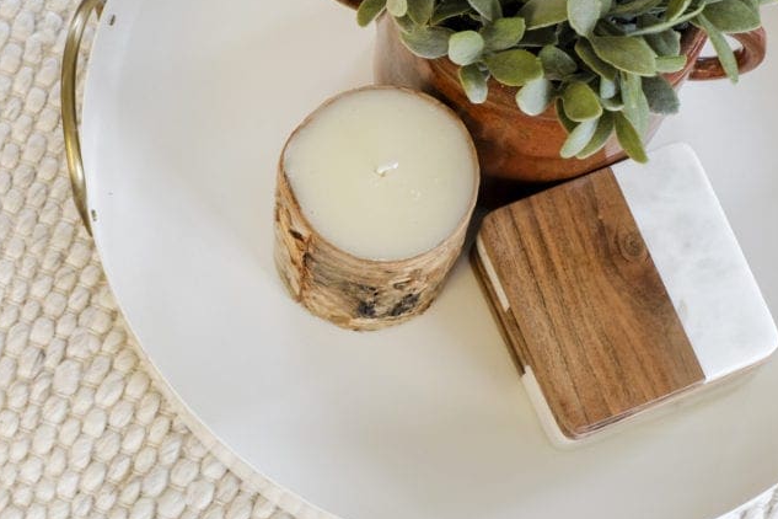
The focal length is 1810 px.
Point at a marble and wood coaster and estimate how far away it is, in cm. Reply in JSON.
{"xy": [621, 292], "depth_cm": 79.7}
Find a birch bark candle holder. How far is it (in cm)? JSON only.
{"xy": [373, 206], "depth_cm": 75.8}
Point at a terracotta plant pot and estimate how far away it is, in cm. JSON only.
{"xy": [500, 111], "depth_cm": 76.0}
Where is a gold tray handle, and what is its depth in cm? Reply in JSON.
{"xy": [70, 99], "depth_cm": 83.6}
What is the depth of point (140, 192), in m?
0.866
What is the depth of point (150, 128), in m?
0.877
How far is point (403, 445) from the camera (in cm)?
82.7
